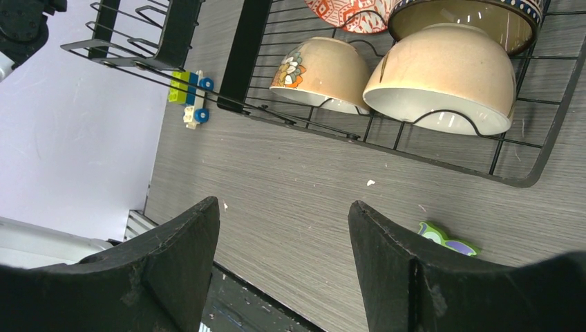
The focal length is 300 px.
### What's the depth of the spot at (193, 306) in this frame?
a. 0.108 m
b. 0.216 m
a

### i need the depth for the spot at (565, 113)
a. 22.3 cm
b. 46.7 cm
a

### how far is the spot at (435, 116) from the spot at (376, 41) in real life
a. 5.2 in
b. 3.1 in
a

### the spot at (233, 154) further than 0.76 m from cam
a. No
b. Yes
a

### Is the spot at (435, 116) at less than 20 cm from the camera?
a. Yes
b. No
b

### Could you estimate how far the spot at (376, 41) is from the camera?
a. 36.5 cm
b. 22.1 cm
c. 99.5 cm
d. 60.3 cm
a

